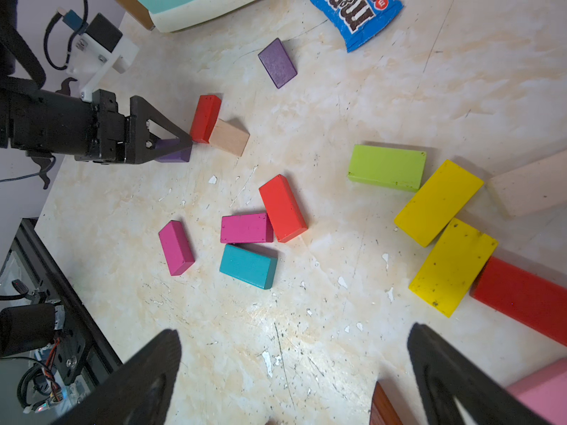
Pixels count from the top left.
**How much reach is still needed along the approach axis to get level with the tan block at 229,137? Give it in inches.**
9.0 in

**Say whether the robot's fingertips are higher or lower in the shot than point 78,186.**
lower

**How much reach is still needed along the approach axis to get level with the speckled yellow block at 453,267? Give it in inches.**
2.9 in

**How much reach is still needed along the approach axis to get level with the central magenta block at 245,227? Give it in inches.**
6.2 in

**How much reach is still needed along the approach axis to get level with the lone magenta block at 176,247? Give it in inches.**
7.1 in

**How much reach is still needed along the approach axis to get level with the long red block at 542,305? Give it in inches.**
1.8 in

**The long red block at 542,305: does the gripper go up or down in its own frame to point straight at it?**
down

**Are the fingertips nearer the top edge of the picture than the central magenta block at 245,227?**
no

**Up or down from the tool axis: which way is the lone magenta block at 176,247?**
down

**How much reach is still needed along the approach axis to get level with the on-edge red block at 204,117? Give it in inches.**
10.6 in

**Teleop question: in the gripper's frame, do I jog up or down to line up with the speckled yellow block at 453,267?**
down

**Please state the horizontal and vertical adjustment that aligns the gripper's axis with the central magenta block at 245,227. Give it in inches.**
left: 2.1 in, down: 1.9 in

